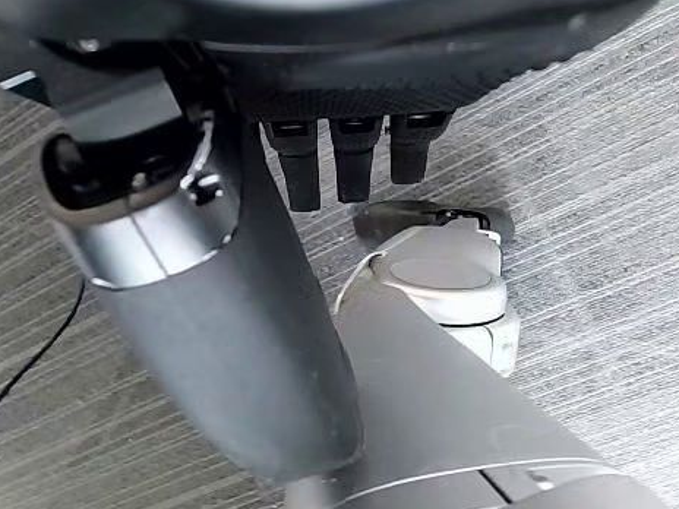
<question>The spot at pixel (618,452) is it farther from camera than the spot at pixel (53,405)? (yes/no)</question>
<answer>No</answer>
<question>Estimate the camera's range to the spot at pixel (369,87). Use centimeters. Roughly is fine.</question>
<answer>6</answer>
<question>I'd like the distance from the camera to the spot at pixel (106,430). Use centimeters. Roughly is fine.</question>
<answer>69</answer>
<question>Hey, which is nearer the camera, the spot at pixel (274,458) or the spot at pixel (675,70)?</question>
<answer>spot at pixel (274,458)</answer>
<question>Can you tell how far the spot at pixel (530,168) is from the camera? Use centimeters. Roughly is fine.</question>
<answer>56</answer>
